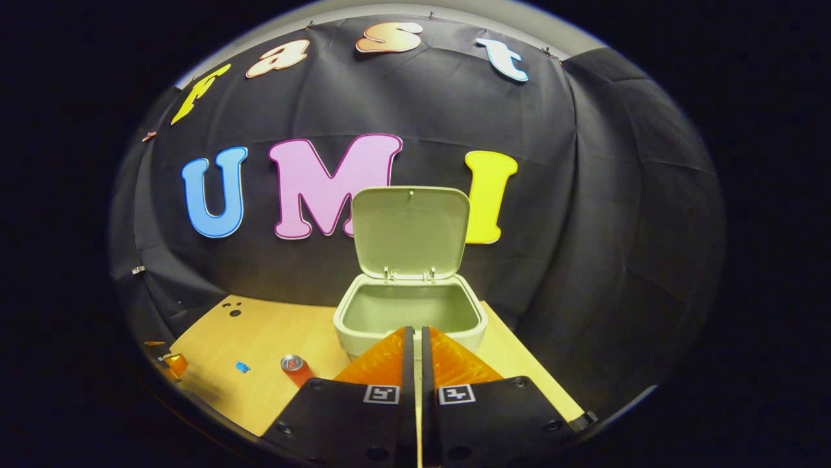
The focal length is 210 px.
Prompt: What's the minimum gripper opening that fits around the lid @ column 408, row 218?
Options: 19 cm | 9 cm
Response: 19 cm

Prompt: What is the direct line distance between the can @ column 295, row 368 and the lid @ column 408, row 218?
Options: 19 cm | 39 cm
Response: 39 cm

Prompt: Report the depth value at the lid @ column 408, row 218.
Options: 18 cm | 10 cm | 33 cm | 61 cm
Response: 33 cm

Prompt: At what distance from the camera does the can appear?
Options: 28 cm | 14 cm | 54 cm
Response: 28 cm

